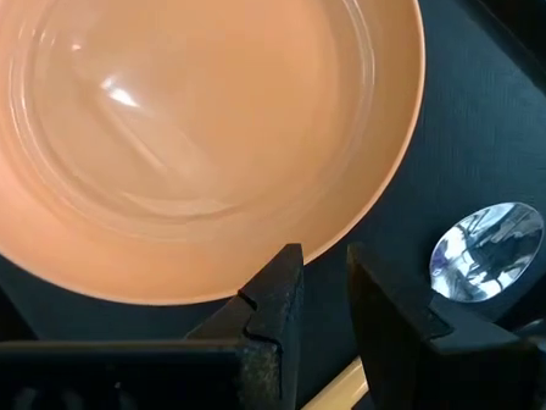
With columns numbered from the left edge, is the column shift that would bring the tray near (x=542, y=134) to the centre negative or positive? negative
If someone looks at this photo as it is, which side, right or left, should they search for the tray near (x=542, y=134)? right
